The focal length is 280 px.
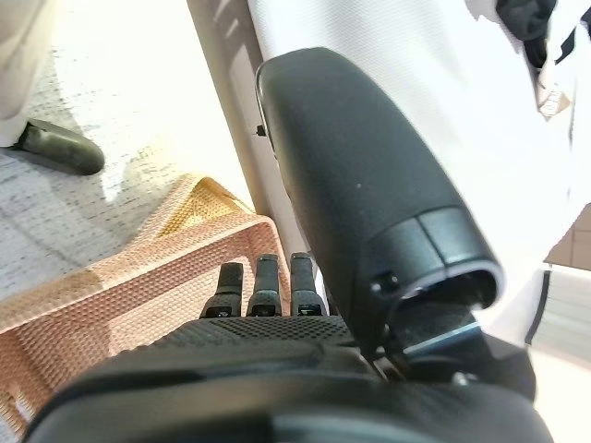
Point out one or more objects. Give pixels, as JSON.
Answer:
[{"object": "basket", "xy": [139, 278]}]

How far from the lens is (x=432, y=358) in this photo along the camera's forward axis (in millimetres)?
51

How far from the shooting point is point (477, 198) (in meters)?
0.470
